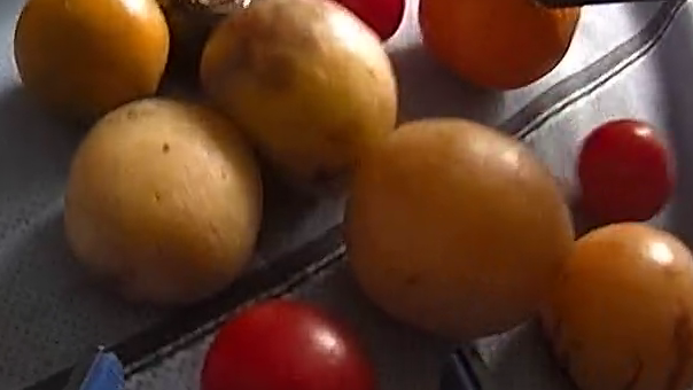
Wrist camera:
**Along the viewing direction, how far away is the tan fruit at pixel (458, 223)? Roughly is fine. Say it as you would aloud.**
thirteen centimetres

**How much is the width of the tan fruit at pixel (458, 223)? Roughly is fine. Say it as you would aloud.**
four centimetres

